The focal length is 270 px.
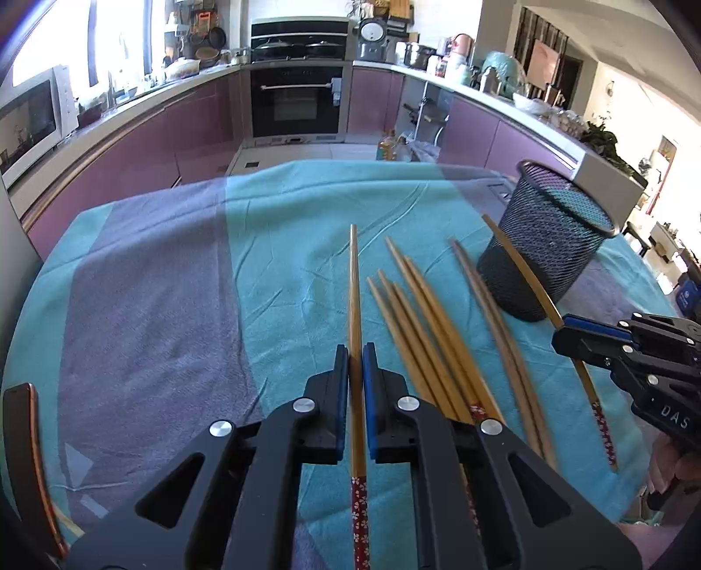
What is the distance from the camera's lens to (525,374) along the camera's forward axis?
0.13 metres

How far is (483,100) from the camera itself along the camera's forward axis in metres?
0.73

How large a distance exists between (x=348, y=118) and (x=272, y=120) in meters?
0.59

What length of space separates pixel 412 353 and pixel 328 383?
65 mm

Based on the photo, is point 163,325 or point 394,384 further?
point 163,325

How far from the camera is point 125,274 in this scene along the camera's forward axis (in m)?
0.14

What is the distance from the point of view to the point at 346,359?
0.11 m

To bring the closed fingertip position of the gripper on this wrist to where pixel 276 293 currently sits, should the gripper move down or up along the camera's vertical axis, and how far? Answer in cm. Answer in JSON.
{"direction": "up", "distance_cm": 2.9}

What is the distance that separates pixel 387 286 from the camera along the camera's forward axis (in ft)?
0.55

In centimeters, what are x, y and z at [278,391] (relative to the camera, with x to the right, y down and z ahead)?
(-3.6, 5.3, 11.9)

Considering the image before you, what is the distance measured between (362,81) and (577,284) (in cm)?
205.1

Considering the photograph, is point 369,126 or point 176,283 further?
point 369,126

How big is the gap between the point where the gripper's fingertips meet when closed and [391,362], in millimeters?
23

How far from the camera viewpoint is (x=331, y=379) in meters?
0.10

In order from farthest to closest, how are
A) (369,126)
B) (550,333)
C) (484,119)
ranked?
(369,126)
(484,119)
(550,333)

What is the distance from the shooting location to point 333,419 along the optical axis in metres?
0.07

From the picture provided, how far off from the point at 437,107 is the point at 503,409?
4.975 ft

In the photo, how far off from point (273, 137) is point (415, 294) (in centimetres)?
216.4

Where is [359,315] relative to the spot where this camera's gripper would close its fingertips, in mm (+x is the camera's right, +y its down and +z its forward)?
(3, -19, 2)

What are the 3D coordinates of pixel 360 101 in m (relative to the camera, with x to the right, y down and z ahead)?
(0.051, -1.385, 1.723)

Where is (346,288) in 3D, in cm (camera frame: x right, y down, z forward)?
(-0.4, 0.4, 16.5)

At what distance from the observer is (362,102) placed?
173.4 centimetres

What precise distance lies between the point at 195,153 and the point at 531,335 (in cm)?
133.9

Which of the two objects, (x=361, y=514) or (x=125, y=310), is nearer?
(x=361, y=514)

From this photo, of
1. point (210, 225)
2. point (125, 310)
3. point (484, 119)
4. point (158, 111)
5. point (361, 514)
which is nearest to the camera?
point (361, 514)

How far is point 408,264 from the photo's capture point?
0.598ft

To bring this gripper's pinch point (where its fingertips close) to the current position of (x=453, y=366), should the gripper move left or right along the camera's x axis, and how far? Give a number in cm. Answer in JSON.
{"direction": "right", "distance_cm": 5.4}
